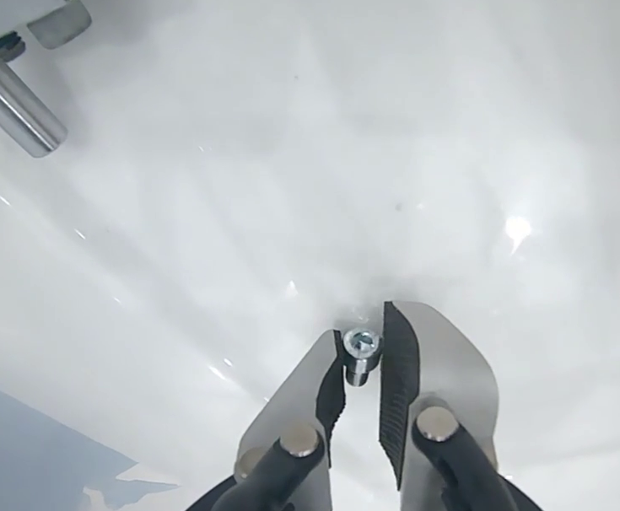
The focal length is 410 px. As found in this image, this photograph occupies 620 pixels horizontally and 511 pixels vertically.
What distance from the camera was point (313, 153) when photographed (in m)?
0.100

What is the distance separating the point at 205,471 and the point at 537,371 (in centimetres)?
16.7

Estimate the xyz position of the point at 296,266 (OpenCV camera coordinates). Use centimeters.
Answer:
(-0.4, 0.4, 12.1)

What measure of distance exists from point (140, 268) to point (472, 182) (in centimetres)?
10.1

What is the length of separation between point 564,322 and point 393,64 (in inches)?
3.50

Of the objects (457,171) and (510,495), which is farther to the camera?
(457,171)

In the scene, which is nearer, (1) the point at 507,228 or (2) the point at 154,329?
(1) the point at 507,228

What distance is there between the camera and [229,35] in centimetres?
8.9

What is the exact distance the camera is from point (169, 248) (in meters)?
0.127

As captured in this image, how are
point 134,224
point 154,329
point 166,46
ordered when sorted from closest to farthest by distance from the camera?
point 166,46, point 134,224, point 154,329

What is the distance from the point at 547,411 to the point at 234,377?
0.400 feet

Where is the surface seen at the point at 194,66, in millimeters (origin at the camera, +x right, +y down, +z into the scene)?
(-24, -39, 95)

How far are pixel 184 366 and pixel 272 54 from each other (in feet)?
0.383

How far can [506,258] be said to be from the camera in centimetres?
10.4

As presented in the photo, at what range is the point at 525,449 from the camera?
153 mm

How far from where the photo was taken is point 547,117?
82mm

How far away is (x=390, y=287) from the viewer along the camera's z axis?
0.118 meters

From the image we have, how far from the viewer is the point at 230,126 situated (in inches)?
3.98

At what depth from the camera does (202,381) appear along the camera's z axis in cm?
16.4

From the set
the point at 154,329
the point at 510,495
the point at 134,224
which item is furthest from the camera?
the point at 154,329

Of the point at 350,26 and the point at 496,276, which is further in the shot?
the point at 496,276

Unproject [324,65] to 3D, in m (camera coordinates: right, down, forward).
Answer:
(0.003, -0.038, 0.088)

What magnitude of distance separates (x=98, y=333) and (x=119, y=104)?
0.089 meters
